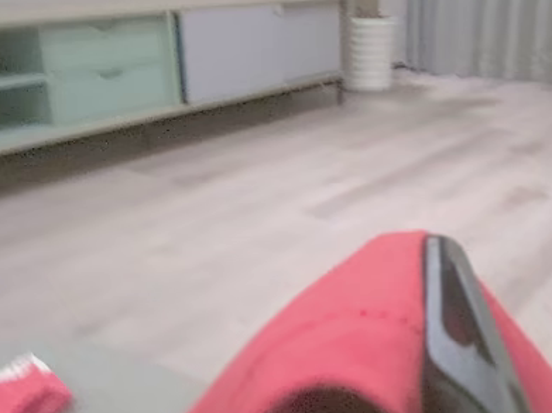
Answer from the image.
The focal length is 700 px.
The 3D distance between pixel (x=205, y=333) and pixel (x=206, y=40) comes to 4.7 ft.
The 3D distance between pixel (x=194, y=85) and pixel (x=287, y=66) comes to 1.6 ft.
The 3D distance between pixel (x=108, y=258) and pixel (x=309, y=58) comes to 5.1 ft.
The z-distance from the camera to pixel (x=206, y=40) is 8.3 ft.
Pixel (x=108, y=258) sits 5.7 ft from the camera.
